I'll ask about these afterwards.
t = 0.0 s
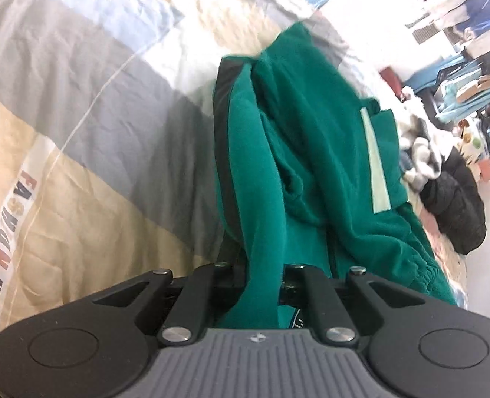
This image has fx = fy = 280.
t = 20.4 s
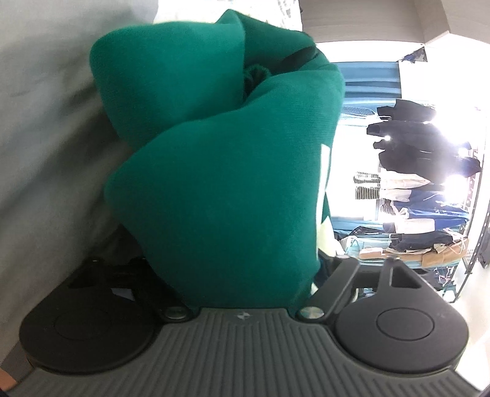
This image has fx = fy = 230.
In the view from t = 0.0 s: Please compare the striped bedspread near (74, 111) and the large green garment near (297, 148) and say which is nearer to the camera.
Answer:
Looks like the striped bedspread.
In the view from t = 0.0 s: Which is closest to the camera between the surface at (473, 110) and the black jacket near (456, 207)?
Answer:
Pretty sure it's the black jacket near (456, 207).
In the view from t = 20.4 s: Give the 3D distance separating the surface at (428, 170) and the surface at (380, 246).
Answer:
About 70.7 cm apart.
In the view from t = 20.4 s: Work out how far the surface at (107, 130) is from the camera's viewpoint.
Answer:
The surface at (107, 130) sits about 10.0 cm away.
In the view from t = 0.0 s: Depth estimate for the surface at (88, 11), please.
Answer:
Roughly 26.1 cm from the viewpoint.
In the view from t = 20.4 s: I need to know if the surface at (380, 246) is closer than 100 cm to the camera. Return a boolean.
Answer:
false
